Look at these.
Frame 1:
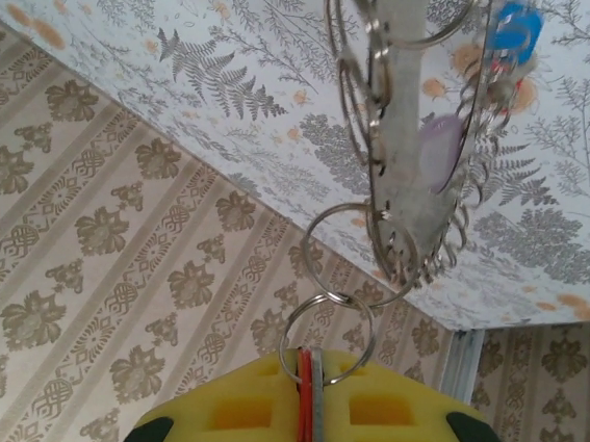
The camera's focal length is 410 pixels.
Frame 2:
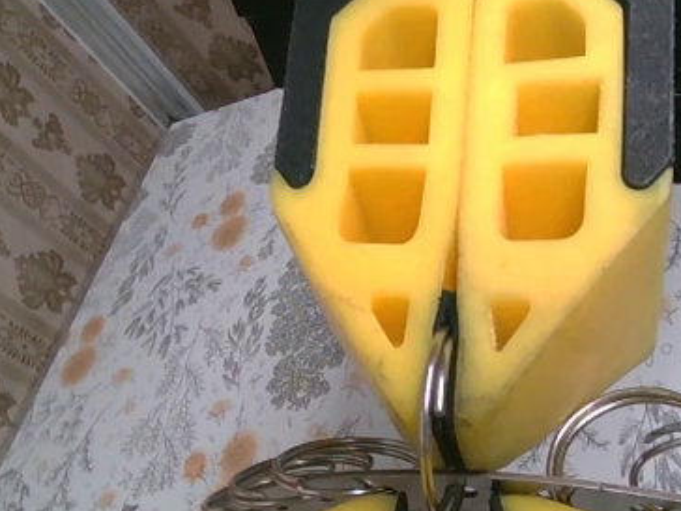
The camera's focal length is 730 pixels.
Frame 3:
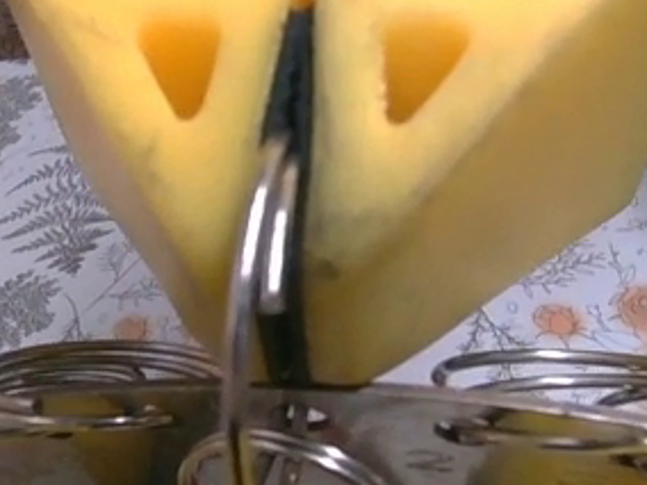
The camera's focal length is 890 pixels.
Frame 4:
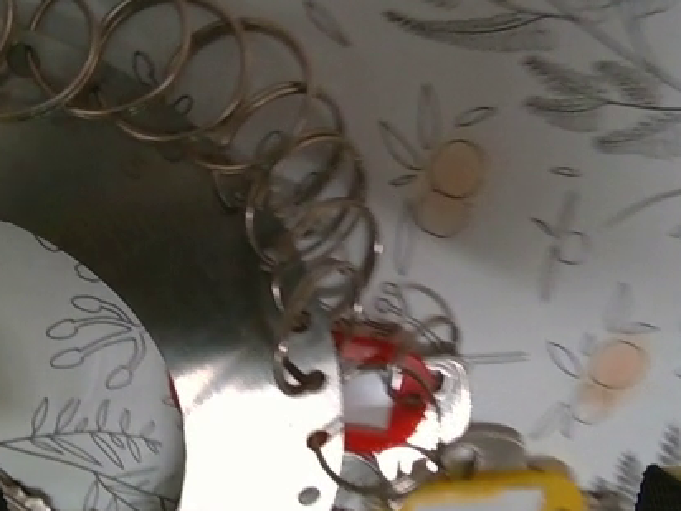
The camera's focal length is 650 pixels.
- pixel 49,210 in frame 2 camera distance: 805 millimetres
